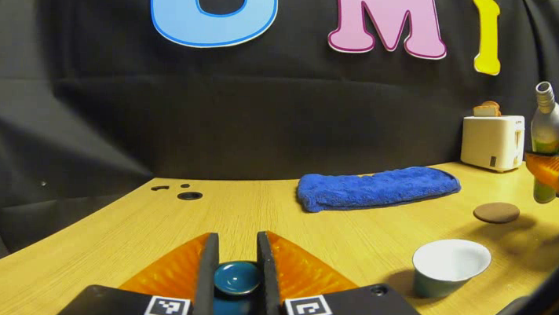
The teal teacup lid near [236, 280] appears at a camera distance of 107mm.
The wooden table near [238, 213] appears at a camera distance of 436mm.
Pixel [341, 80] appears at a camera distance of 547mm.
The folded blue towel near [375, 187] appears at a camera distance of 491mm.
